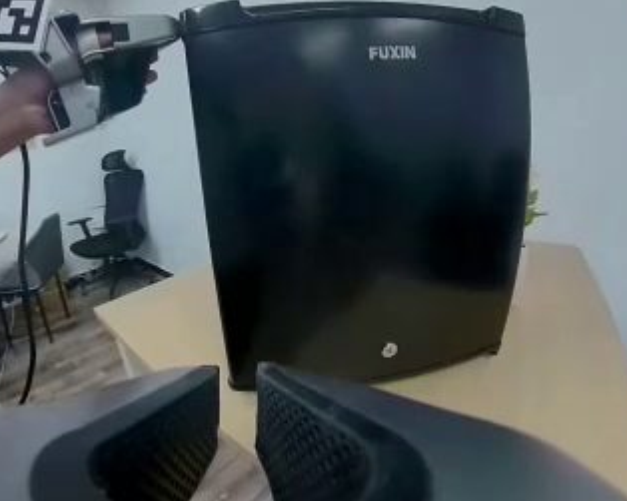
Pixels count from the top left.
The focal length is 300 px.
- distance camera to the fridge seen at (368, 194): 13.8 in
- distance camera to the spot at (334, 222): 14.0 in
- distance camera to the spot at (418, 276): 15.6 in
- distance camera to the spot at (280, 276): 14.5 in
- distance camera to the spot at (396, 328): 16.7 in
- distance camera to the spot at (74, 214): 81.2 in
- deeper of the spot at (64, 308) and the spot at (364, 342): The spot at (64, 308)
